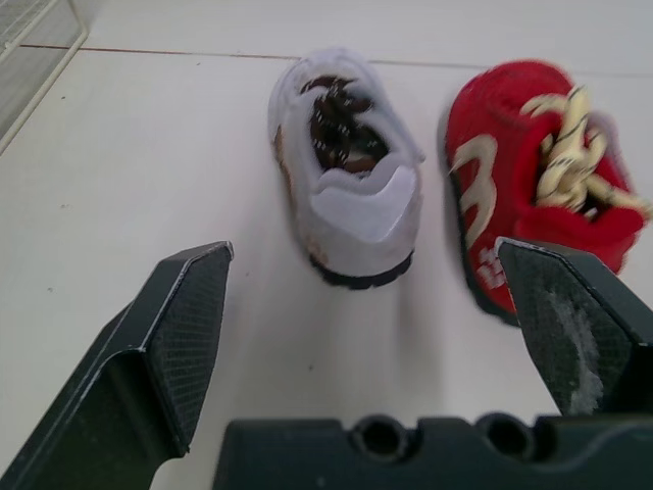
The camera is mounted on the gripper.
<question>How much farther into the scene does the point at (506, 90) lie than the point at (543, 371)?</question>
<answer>about 118 mm</answer>
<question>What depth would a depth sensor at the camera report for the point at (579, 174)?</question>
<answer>about 150 mm</answer>
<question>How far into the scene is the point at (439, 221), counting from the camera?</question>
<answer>about 215 mm</answer>
